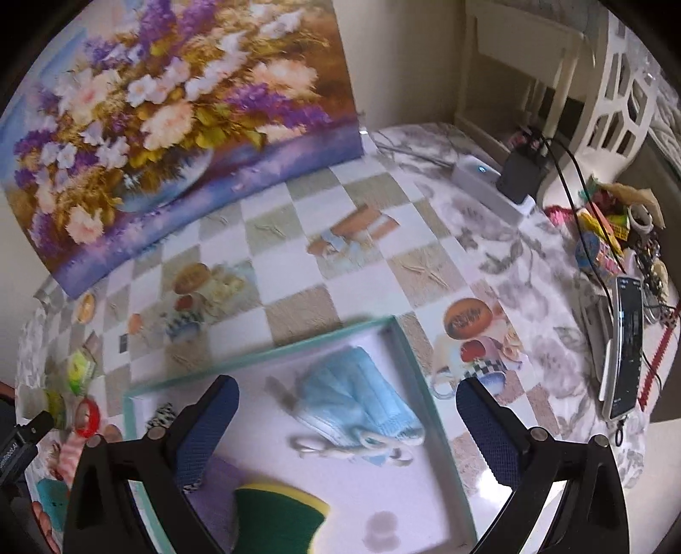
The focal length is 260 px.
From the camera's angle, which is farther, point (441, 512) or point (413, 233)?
point (413, 233)

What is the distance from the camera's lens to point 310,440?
0.193m

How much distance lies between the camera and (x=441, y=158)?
331 mm

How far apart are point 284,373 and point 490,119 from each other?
0.623 m

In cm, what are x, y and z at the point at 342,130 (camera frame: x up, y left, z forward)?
(22.9, 0.4, 30.0)

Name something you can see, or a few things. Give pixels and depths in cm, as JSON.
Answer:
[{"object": "blue face mask", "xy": [358, 401], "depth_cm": 18.6}, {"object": "teal-rimmed tray", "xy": [409, 350], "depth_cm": 19.6}, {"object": "purple packet", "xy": [213, 482], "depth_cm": 16.1}, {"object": "black-and-white spotted scrunchie", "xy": [162, 416], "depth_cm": 17.5}]

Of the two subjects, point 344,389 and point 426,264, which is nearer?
point 344,389

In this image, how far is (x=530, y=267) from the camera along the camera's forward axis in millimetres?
247

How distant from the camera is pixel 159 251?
0.988ft

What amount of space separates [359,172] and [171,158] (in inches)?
10.01

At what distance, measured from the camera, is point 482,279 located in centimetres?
24.5

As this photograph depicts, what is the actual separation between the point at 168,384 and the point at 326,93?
1.234 ft

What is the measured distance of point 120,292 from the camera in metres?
0.279

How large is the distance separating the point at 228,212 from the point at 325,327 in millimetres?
213

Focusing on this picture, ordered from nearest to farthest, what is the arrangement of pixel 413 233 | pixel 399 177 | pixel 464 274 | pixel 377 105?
pixel 464 274, pixel 413 233, pixel 399 177, pixel 377 105

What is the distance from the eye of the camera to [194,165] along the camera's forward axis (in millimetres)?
265

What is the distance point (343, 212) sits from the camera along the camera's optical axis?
29.2 centimetres

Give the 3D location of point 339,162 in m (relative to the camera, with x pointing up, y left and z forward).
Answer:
(0.194, 0.009, 0.333)
